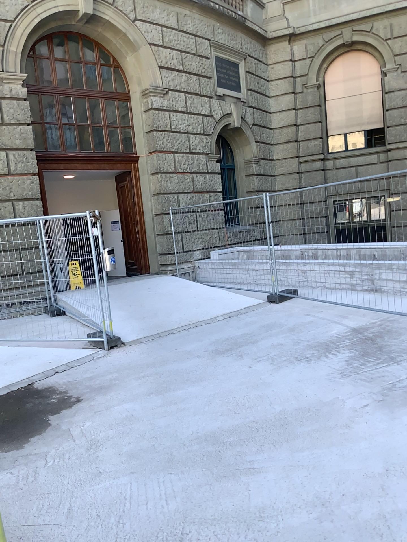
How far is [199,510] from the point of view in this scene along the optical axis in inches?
101

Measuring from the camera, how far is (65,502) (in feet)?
9.30

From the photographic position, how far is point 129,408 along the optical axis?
419 centimetres

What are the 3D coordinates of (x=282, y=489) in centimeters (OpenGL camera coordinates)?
(47, -133, -268)

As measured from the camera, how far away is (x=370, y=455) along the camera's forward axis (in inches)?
116

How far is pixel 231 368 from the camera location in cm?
498

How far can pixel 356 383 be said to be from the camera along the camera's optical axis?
411 centimetres

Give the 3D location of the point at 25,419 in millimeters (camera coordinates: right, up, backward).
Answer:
(-1669, -1454, -4246)

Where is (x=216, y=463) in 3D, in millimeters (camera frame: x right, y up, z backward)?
(92, -1346, -3051)

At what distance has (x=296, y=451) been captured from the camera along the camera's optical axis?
121 inches

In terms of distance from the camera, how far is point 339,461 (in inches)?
114

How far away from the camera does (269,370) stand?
4.76m

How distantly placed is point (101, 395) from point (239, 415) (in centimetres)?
156

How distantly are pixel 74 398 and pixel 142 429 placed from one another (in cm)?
119
